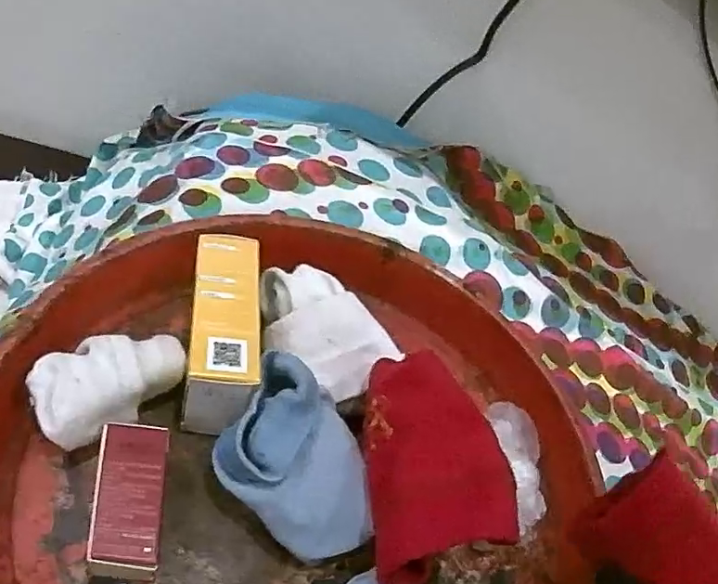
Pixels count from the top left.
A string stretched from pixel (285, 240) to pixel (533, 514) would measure 201 millimetres.
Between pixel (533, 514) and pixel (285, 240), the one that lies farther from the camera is pixel (285, 240).
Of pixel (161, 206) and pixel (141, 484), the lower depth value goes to pixel (141, 484).
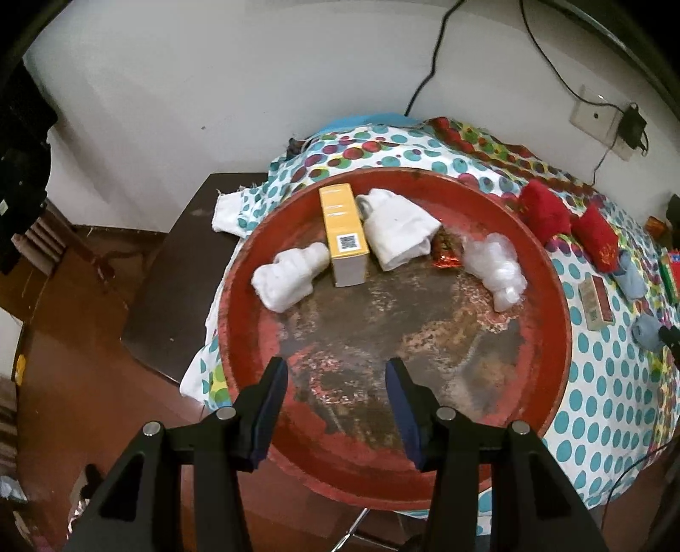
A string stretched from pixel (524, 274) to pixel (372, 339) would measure 186 millimetres.
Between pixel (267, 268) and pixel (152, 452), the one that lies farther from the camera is pixel (267, 268).
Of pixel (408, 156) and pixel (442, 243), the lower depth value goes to pixel (442, 243).
